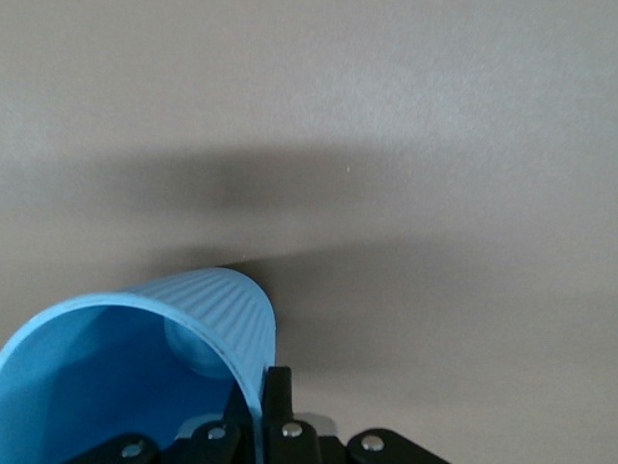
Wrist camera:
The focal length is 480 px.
The camera is separated from the spot at (426, 159) by 223 millimetres.
The z-distance from the camera to the spot at (40, 434) is 157 millimetres.
Along the camera's viewing axis, the spot at (413, 75) is 217 millimetres out.
The spot at (234, 6) lies at roughly 216 millimetres from the camera.
Straight-line distance, the spot at (426, 159) to the spot at (234, 6): 112 millimetres.
The distance from the camera to the spot at (146, 333) is 224 millimetres.
